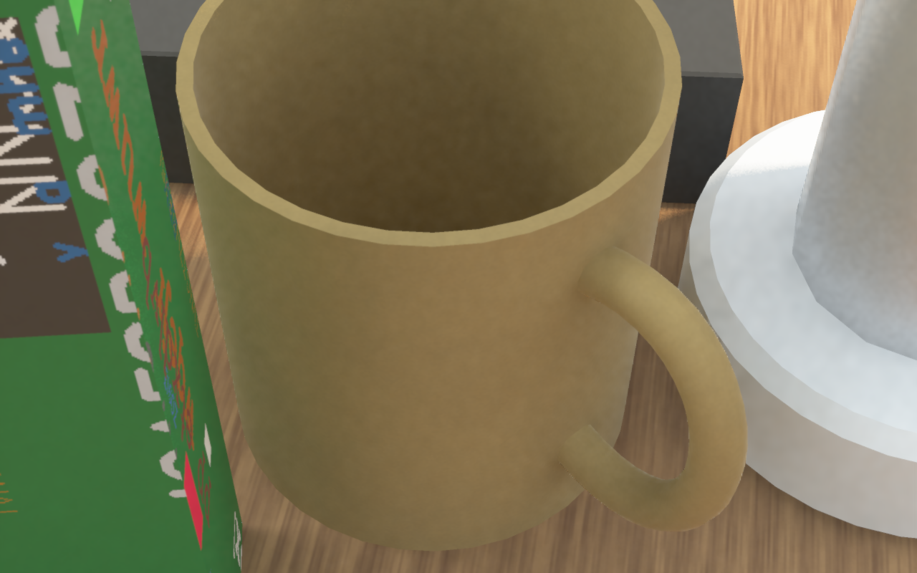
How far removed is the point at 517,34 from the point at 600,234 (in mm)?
75

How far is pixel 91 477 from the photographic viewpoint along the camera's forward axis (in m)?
0.208

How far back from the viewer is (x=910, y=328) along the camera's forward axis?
275 millimetres

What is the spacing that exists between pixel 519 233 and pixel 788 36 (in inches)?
8.33

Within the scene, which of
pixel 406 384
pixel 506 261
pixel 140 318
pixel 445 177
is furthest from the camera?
pixel 445 177

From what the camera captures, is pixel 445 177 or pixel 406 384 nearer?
pixel 406 384

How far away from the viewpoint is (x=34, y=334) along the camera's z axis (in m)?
0.181

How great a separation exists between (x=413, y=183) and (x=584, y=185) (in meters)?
0.045

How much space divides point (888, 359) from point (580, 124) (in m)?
0.081

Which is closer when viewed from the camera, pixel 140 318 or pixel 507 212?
pixel 140 318

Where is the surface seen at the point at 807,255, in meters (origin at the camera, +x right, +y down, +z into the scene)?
(0.074, -0.007, 0.291)

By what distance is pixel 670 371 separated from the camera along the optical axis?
22.8 cm

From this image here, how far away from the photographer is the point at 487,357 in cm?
24.1

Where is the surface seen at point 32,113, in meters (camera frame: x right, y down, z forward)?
(-0.047, -0.019, 0.152)

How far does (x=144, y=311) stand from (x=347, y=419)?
0.258ft

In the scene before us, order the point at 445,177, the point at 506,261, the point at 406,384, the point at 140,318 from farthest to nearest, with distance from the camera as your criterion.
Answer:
the point at 445,177 → the point at 406,384 → the point at 506,261 → the point at 140,318

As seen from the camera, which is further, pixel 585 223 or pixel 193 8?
pixel 193 8

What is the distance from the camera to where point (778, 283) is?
0.962ft

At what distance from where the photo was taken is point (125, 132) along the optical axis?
178 millimetres

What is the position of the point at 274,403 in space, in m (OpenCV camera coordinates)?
(-0.036, 0.023, 0.270)

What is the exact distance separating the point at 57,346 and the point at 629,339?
0.126m

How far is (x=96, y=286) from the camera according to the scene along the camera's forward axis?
17.5 cm

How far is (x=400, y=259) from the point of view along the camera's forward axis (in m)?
0.219
